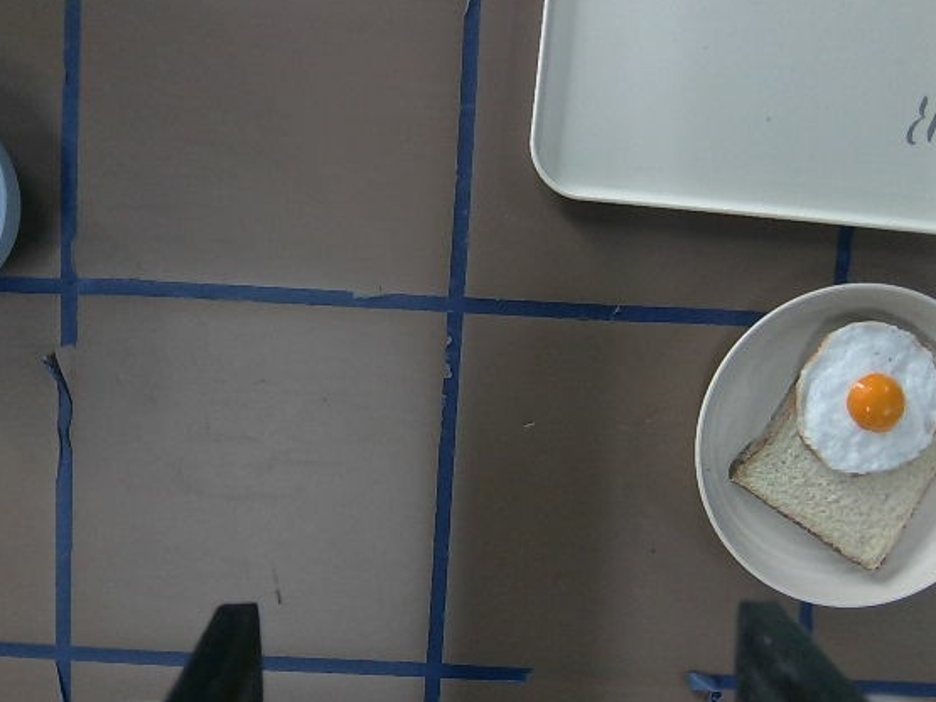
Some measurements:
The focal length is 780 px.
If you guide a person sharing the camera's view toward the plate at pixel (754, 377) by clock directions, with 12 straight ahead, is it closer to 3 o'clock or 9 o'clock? 3 o'clock
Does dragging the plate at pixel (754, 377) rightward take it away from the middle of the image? Yes
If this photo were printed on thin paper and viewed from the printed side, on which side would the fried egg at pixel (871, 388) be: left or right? Right
